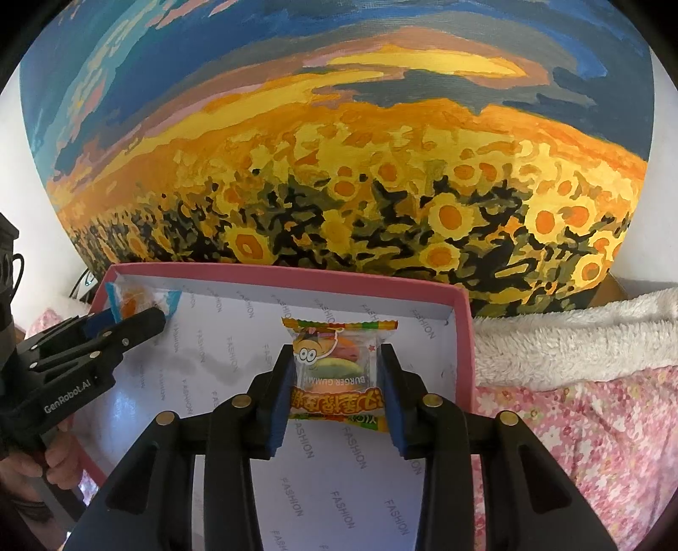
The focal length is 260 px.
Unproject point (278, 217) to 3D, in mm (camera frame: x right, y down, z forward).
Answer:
(-29, -32, 120)

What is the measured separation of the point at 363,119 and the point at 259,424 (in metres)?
0.108

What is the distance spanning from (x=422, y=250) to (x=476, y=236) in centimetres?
2.7

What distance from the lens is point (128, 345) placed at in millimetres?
120

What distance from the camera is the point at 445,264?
0.395 feet

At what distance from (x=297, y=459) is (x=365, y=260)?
0.348 feet

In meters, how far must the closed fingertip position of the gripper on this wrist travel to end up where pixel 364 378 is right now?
0.028

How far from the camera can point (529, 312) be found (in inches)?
5.08

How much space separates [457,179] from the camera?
90 mm

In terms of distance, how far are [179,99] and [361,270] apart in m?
0.125

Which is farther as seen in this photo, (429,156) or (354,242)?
(354,242)

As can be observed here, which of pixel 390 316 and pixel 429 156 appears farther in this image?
pixel 390 316

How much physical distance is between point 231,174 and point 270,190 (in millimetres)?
21

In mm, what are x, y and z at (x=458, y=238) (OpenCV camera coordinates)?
(54, -21, 109)

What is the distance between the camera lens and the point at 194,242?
0.143m

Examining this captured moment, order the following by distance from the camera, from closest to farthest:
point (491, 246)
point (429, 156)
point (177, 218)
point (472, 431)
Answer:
point (472, 431), point (429, 156), point (491, 246), point (177, 218)

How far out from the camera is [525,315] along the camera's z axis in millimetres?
130

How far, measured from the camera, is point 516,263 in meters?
0.109

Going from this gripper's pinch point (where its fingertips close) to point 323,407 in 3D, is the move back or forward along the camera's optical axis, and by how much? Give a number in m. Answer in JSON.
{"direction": "back", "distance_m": 0.032}

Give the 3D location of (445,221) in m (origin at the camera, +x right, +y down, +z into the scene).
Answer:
(0.046, -0.027, 0.104)

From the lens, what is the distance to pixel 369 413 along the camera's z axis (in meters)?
0.095

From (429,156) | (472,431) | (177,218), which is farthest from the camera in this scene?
(177,218)

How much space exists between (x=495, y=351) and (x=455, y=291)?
0.046 metres

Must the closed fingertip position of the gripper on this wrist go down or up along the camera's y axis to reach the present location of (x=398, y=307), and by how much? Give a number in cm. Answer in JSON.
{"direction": "up", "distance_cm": 2.5}

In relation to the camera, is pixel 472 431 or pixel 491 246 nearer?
pixel 472 431

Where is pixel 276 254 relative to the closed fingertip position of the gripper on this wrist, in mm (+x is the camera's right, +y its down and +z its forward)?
(-35, -52, 8)

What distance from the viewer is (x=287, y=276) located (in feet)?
0.428
